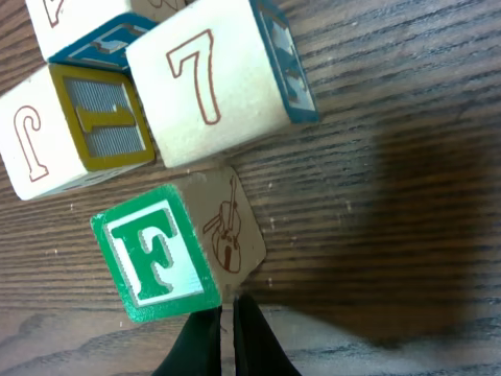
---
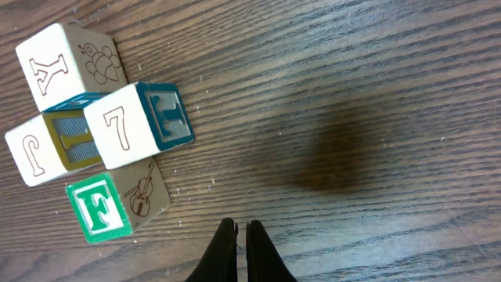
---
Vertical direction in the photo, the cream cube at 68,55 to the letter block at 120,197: down.
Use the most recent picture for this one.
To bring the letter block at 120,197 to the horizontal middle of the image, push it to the right.
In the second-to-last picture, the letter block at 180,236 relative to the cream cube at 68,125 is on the right.
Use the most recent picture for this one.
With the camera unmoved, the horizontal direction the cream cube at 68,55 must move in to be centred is right.
